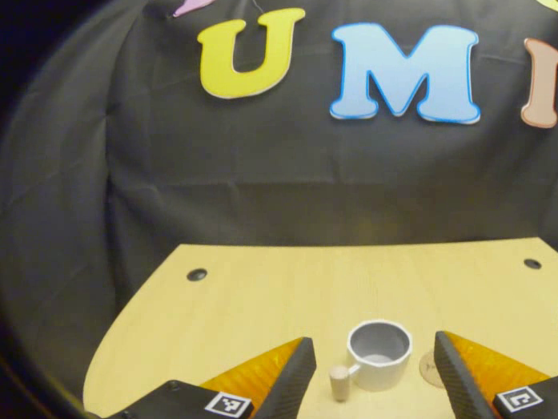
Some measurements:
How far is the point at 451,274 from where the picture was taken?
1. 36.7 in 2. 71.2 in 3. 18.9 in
3
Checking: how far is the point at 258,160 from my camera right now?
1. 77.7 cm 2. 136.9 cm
1
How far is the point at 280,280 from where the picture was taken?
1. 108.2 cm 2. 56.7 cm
2
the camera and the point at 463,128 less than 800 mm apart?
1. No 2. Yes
2
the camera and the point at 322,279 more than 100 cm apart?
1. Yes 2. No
2
